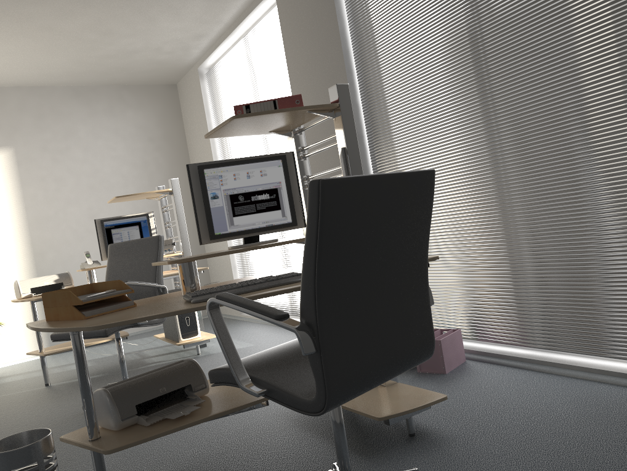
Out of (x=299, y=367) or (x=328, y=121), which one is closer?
(x=299, y=367)

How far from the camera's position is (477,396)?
8.59ft

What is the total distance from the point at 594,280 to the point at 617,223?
11.8 inches

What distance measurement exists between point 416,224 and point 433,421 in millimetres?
1191

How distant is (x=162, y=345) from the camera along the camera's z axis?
5.45 metres

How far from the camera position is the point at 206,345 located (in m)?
5.00

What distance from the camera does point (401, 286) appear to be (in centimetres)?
158

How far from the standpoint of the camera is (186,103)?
22.2 feet

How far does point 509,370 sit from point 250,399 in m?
1.47

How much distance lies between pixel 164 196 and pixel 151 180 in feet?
5.10

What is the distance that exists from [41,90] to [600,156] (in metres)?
5.86

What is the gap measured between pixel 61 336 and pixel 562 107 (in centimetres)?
312

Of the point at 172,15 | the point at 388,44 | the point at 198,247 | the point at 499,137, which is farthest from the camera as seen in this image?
the point at 198,247

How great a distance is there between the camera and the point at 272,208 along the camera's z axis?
260 centimetres

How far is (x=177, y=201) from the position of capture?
16.3 feet

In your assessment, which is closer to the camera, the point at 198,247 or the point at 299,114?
the point at 299,114

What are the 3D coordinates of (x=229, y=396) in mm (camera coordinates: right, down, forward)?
(-358, 683, 2323)

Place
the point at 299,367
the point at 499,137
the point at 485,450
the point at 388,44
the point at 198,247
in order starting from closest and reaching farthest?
the point at 299,367, the point at 485,450, the point at 499,137, the point at 388,44, the point at 198,247

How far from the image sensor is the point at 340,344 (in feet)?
4.59

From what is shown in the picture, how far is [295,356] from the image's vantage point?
68.1 inches

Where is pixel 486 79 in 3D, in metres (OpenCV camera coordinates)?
(0.93, -0.84, 2.93)

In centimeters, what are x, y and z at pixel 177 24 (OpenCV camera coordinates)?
(-127, -197, 510)

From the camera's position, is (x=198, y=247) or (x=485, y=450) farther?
(x=198, y=247)
